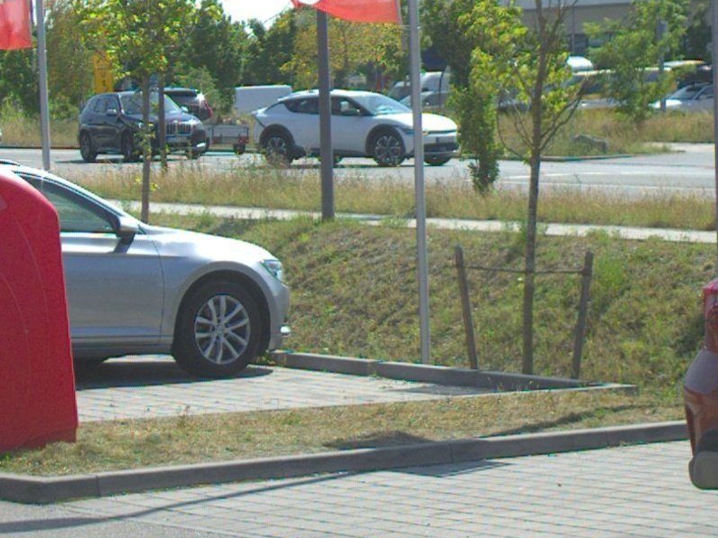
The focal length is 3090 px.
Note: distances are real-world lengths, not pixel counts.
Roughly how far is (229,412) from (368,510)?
187 inches

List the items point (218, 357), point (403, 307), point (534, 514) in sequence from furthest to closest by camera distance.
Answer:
point (403, 307), point (218, 357), point (534, 514)

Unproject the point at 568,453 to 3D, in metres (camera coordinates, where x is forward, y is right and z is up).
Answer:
(14.90, 1.00, -0.87)

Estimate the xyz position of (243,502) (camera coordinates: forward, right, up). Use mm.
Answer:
(13331, -498, -996)

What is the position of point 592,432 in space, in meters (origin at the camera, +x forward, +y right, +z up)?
(15.50, 1.15, -0.81)

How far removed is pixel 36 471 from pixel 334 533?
206 cm

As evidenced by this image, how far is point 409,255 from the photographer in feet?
112

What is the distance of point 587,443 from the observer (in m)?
15.0

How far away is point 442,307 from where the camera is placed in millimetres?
32058

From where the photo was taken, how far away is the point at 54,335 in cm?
1411

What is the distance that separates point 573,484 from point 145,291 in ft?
19.5

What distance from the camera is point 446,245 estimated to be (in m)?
33.8

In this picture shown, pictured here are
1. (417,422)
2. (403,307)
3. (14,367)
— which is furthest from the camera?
(403,307)

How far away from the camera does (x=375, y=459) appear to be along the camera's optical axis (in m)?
14.3

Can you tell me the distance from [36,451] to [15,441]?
116 millimetres

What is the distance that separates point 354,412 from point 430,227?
60.4 ft

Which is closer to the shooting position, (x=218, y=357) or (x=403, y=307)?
(x=218, y=357)

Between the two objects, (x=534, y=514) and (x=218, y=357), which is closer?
(x=534, y=514)

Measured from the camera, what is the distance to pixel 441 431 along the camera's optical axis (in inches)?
609

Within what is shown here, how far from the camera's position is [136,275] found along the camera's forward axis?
19489 mm

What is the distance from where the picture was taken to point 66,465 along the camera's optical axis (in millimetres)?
13957

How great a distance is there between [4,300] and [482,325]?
57.0ft

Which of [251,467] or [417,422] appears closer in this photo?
[251,467]
